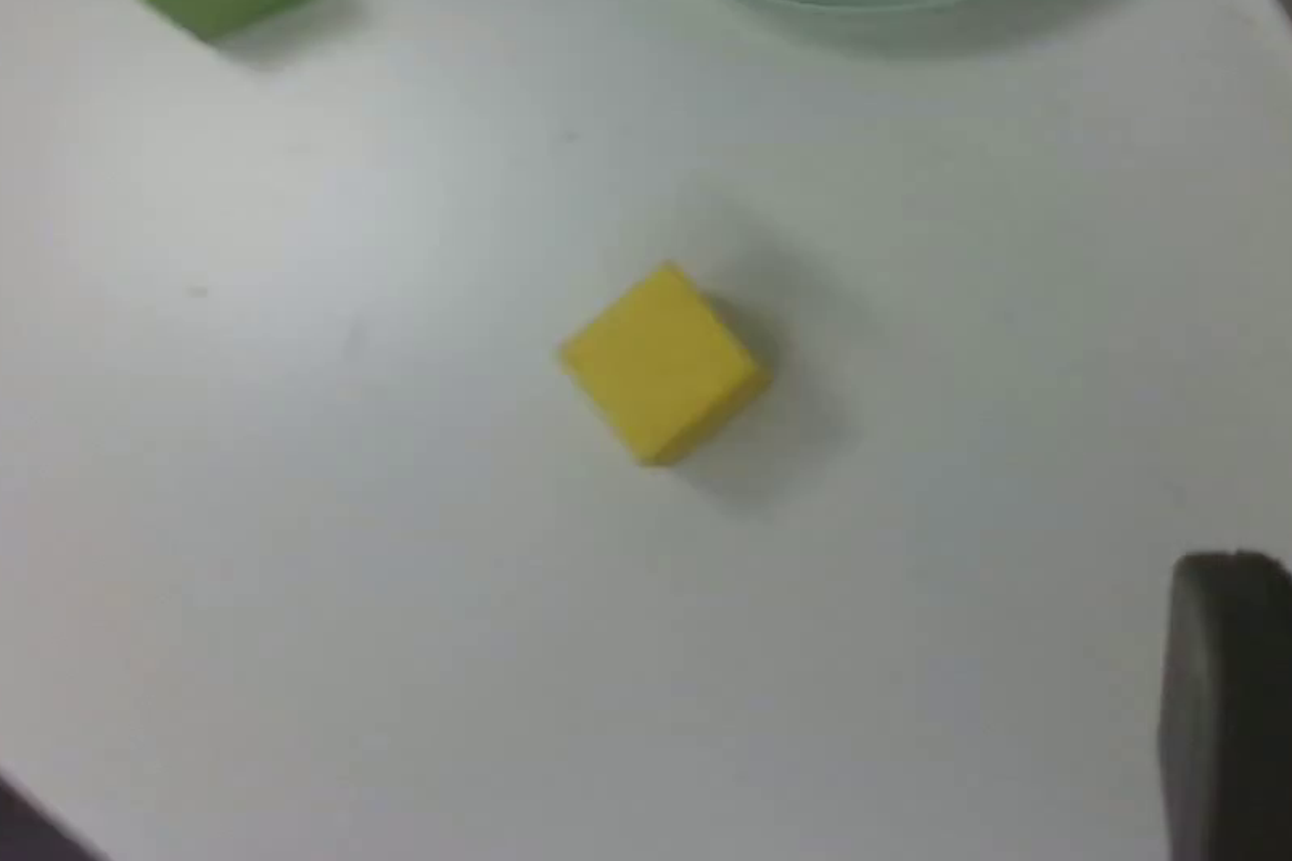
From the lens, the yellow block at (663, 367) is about 34.6 cm away.
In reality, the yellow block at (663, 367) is 3.5 cm wide.
